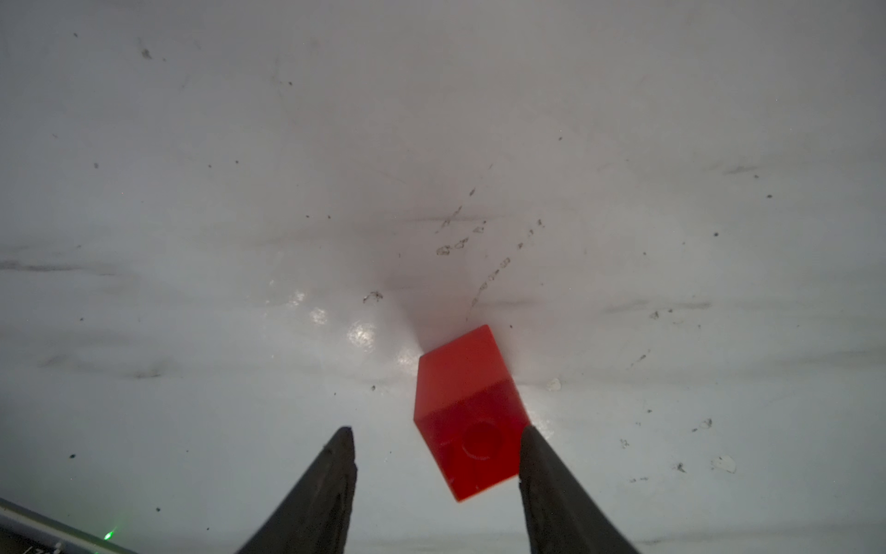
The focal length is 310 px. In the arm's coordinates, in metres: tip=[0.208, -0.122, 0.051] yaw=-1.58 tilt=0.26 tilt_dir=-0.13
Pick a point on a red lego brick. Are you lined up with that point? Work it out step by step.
Red lego brick: at (472, 420)
Where the gripper would land: (439, 446)
Gap right in the image ≈ 0.010 m
Gap up in the image ≈ 0.009 m
Image right, in the arm's axes = (cos(yaw), sin(yaw)) = (cos(-1.58), sin(-1.58)) = (-0.009, -1.000)
Image up, in the arm's axes = (-sin(yaw), cos(yaw)) = (1.000, -0.009)
Move = gap right * image right + gap up * image up = 0.010 * (-0.009, -1.000) + 0.009 * (1.000, -0.009) = (0.009, -0.010) m
Goal = tip + move = (0.208, -0.122) + (0.009, -0.010) = (0.217, -0.132) m
Distance to move = sqrt(0.009^2 + (-0.010)^2) = 0.013 m
Lined up (within 0.02 m)? 0.013 < 0.02, so yes
